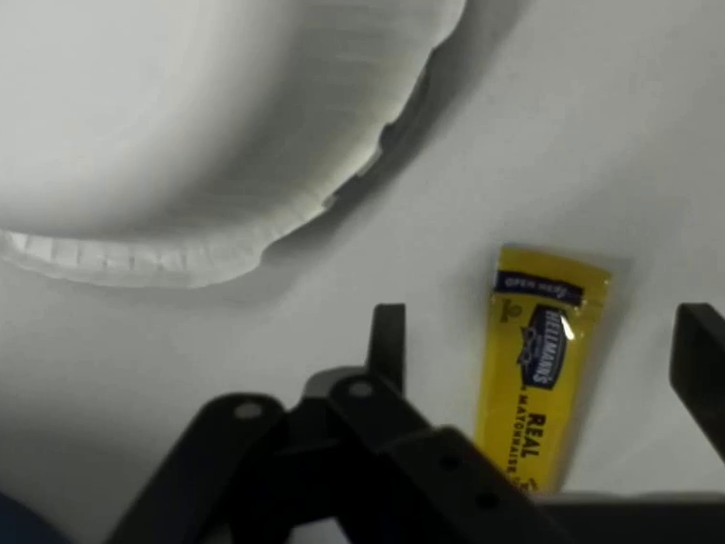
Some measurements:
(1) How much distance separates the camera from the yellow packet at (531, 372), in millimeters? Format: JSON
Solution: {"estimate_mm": 182}
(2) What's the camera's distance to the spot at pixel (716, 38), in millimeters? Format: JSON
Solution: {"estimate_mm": 145}
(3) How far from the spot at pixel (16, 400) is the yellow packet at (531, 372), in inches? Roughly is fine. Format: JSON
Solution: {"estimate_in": 6}
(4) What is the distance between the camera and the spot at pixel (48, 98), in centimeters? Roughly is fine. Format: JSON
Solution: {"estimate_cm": 12}
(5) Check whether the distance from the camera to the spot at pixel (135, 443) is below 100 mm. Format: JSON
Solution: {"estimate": false}
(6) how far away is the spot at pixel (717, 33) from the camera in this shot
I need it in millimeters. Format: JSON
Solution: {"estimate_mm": 144}
